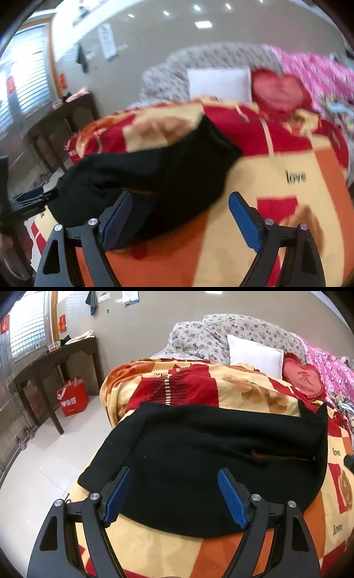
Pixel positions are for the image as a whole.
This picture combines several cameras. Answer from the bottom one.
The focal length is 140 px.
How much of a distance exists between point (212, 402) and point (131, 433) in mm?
202

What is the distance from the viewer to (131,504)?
0.16m

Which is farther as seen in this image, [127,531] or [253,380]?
[253,380]

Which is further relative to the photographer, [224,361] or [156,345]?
[156,345]

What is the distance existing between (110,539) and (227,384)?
38.7 centimetres

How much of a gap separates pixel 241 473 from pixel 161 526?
12.9 cm

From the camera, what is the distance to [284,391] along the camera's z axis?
0.39 metres

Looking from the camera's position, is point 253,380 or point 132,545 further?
point 253,380

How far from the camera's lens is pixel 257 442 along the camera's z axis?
0.21 metres

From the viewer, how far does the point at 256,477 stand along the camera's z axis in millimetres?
165

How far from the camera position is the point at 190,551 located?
0.12 metres

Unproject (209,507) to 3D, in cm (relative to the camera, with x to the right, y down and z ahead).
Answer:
(4.1, 9.1, 15.2)

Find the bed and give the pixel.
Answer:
[221,553]

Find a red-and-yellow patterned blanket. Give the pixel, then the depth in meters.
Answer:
(254, 390), 0.296 meters

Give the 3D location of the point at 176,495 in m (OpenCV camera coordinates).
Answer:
(0.000, 0.079, 0.167)

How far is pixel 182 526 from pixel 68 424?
154.6cm

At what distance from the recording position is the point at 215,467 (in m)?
0.18

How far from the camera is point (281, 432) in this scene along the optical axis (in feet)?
0.62

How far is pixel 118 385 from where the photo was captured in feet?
1.47
